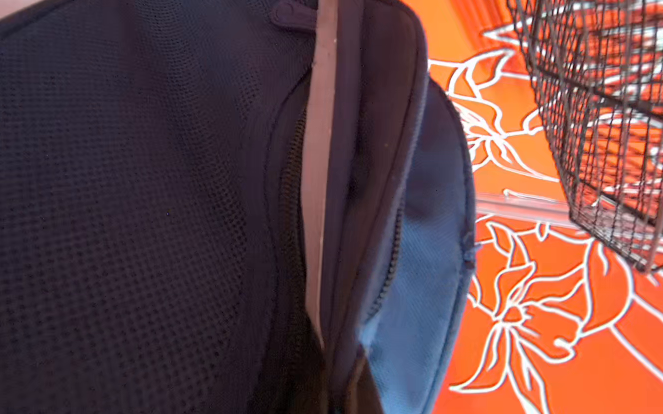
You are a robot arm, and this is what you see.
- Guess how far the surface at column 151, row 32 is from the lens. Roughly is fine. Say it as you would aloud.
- one hundred fifteen millimetres
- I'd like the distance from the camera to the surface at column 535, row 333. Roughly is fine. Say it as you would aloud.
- six hundred forty-three millimetres
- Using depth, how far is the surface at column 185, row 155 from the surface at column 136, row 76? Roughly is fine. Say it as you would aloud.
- thirty-four millimetres
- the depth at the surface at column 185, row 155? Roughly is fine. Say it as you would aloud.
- one hundred three millimetres
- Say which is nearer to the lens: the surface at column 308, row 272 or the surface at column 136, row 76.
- the surface at column 308, row 272
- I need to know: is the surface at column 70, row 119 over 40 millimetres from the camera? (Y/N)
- Y
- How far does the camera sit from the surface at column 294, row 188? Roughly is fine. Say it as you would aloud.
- ninety-four millimetres
